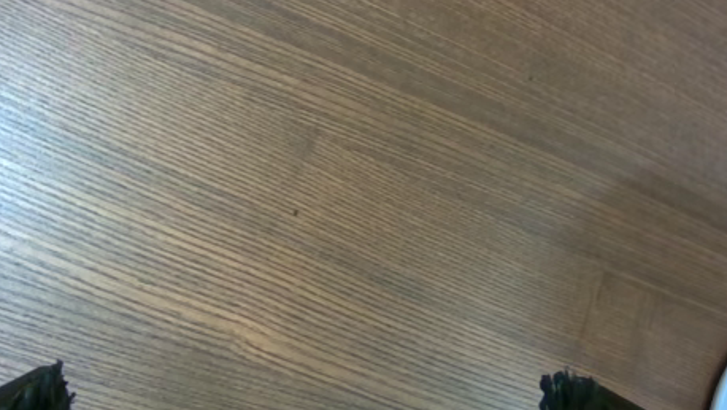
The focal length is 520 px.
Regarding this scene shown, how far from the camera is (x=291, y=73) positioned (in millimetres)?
225

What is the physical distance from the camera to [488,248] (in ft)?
0.82

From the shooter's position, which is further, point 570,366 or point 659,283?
point 659,283

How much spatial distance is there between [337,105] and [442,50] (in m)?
0.06

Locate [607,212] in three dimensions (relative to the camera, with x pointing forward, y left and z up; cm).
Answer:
(27.5, -12.5, -0.4)

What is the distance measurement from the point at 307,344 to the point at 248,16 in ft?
0.47

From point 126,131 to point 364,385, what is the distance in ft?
0.48

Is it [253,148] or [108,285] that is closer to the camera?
[108,285]

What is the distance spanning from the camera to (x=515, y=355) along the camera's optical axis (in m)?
0.25

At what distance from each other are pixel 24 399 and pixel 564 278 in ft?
0.79

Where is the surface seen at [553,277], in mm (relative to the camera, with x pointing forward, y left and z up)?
(260, -92, -36)

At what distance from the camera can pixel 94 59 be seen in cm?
19.8

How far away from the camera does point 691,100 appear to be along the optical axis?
0.994 ft

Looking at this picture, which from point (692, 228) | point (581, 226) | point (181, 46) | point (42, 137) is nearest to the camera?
point (42, 137)

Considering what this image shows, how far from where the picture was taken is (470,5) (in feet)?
0.85

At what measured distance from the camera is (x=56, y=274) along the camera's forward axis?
18.5 cm

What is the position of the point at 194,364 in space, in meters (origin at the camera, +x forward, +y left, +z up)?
(0.199, 0.067, -0.064)

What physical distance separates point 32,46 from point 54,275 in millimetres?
89

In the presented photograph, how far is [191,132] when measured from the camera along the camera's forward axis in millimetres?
208

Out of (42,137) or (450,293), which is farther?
(450,293)

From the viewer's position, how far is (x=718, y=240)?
0.30 metres

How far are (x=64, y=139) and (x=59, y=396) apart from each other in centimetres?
13.5

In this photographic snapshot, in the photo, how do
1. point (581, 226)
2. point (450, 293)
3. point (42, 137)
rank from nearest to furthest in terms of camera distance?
point (42, 137) → point (450, 293) → point (581, 226)
